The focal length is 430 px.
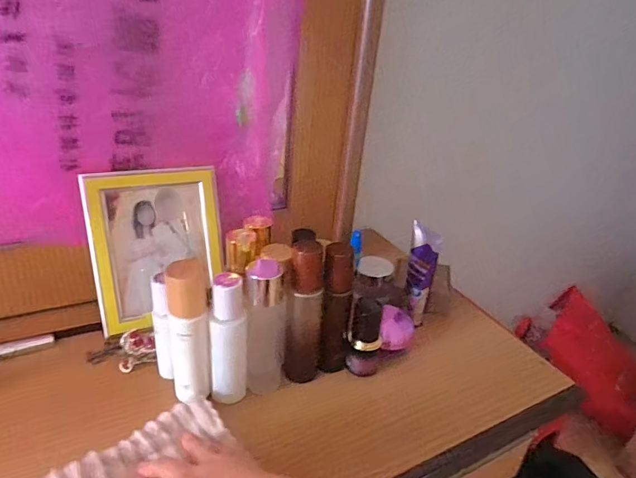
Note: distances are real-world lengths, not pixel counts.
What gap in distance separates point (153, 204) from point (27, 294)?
0.695ft

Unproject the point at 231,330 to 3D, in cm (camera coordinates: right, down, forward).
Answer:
(-9.6, 10.1, 47.8)

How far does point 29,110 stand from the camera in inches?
19.34

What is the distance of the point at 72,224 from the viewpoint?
559mm

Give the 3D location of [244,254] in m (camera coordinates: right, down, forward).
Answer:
(-0.084, 0.018, 0.495)

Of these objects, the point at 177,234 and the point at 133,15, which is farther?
the point at 177,234

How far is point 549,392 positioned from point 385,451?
0.244m

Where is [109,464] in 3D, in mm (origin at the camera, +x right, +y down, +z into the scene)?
(-200, 216, 415)

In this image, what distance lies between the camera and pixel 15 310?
1.928 ft

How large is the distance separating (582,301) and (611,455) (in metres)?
0.436

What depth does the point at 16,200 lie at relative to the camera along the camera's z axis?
1.671 feet

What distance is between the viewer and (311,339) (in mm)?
534

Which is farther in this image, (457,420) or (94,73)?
(457,420)

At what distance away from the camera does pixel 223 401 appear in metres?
0.505

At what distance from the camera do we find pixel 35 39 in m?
0.467

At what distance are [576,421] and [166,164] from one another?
1.364 meters

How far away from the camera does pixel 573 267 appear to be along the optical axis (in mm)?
1482

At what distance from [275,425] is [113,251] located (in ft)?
1.004

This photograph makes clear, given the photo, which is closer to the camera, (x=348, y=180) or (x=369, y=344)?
(x=369, y=344)

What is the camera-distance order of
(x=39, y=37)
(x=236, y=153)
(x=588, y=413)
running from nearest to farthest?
(x=39, y=37), (x=236, y=153), (x=588, y=413)

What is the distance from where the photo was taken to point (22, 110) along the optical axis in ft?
1.598

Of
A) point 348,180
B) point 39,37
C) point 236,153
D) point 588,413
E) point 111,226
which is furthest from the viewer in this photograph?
point 588,413

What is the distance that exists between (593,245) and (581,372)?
410 mm
